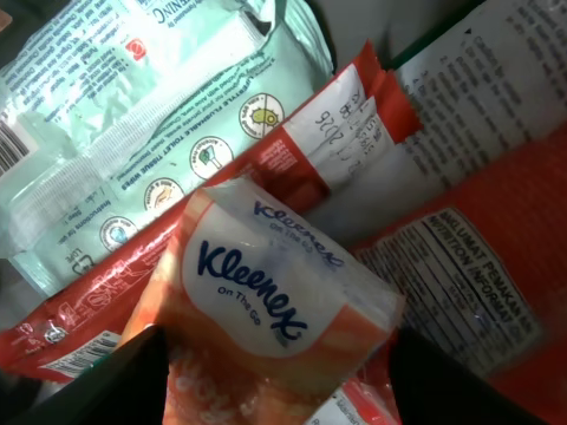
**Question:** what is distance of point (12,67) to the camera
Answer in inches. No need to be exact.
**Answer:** It's roughly 4in from the lens.

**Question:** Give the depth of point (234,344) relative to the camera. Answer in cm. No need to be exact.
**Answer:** Looks like 9cm.

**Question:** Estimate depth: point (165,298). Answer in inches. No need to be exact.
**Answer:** Estimated at 4in.

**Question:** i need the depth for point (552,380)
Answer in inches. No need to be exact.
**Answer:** 4in from the camera.

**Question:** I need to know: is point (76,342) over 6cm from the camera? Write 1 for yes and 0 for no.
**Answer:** 1

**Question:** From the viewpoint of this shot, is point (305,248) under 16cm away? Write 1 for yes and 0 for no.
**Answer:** 1

